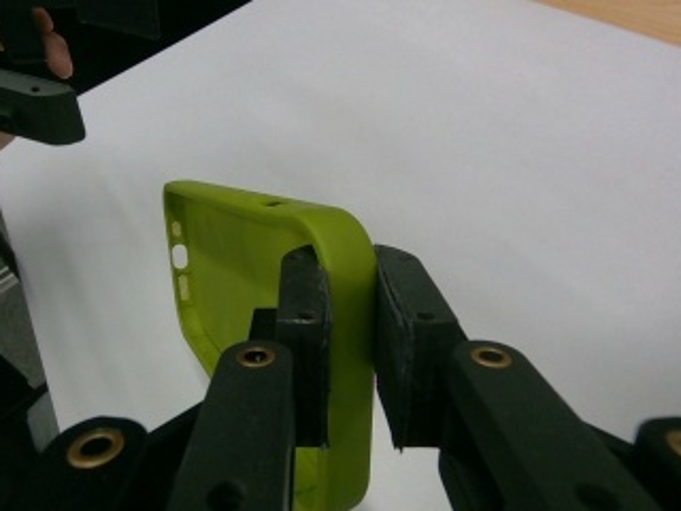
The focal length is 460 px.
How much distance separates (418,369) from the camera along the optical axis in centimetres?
6.9

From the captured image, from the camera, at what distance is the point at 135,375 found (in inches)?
10.89

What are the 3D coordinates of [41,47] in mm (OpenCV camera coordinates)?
(-140, -97, 206)

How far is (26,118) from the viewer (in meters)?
0.151

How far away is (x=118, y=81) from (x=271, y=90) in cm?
19.8

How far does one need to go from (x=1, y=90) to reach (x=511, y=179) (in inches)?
11.07

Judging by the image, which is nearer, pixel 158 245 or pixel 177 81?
pixel 158 245

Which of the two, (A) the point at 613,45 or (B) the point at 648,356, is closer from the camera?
(B) the point at 648,356

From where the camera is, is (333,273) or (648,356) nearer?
(333,273)

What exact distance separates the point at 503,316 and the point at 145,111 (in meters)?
0.384

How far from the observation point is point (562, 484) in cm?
4.6

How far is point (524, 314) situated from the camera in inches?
10.13

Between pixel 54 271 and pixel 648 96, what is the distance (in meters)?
0.450

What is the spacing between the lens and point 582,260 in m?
0.270

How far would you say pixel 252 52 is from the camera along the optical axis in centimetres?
47.5

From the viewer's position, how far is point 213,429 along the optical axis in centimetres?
5.2

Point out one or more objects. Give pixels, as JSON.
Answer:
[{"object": "case wall", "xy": [347, 320]}]

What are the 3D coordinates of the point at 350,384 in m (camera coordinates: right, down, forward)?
(0.002, 0.026, 0.092)
